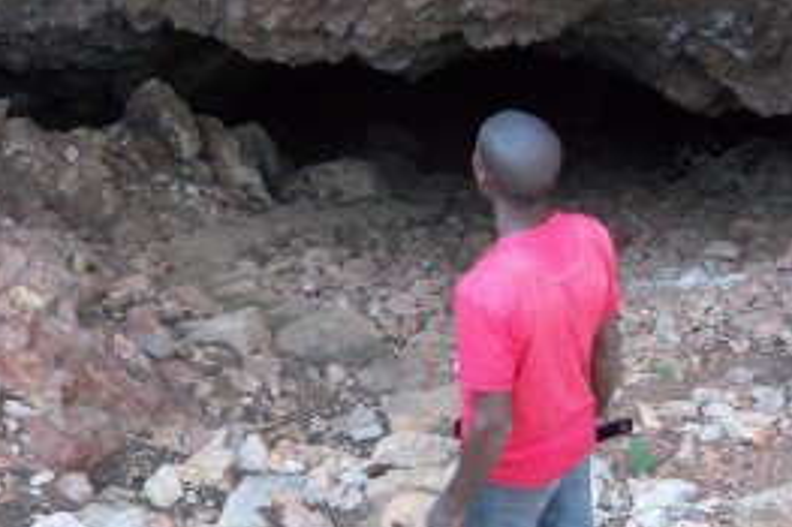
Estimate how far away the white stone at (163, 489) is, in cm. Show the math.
Edge pixels: (165, 464), (165, 509)
Actual size ≈ 11.5 cm
Size in the image = 509 - 464 = 45 px
Focal length ≈ 1290 px
Distance from the camera = focal length · actual size / size in the image = 1290 · 11.5 / 45 = 329.7 cm
